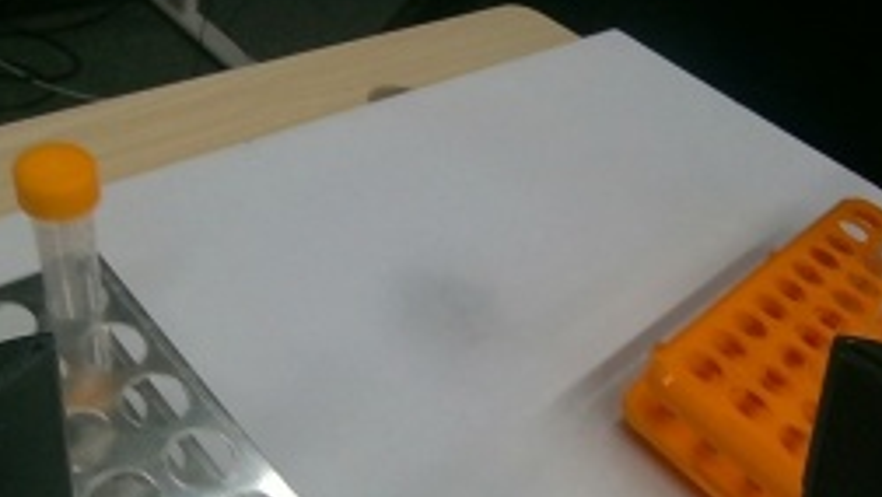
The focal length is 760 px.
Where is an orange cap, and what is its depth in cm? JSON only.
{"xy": [54, 173], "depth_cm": 19.5}
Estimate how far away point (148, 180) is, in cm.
39.7
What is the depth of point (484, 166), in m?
0.472
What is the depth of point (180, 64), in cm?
169.6
